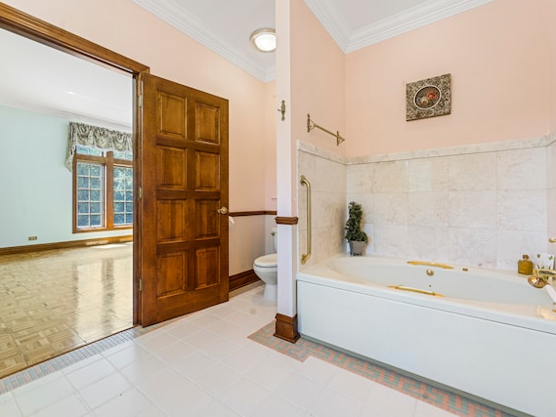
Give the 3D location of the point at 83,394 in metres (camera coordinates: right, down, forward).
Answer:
(-1.00, 0.95, 1.24)

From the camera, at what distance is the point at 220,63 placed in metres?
2.64

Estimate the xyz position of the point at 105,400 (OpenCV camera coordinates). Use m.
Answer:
(-0.86, 0.95, 1.20)

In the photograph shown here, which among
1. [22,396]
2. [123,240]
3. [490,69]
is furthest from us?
[123,240]

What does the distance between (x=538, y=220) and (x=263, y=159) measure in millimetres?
2588

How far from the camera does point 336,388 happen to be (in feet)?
4.38

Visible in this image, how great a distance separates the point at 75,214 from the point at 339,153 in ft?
17.5

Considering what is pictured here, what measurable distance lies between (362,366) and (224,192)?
1777 millimetres

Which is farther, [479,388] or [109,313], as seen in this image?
[109,313]

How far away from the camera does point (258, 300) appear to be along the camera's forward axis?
2.51m

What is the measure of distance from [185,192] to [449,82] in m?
2.42

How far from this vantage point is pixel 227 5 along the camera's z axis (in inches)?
82.9

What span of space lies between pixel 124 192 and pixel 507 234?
21.7ft

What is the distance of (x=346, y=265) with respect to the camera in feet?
7.33

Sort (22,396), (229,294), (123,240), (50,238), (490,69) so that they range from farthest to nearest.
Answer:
(123,240) > (50,238) > (229,294) > (490,69) > (22,396)

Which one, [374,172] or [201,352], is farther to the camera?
[374,172]

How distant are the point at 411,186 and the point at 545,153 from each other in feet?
2.79

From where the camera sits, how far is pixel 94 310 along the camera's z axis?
2221 millimetres

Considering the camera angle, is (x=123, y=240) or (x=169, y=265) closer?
(x=169, y=265)

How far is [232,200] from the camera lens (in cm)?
282

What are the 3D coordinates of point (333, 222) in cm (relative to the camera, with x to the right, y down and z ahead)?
(52, 13, 239)

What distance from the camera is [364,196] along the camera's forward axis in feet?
8.38

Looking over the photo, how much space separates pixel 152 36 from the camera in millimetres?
2041
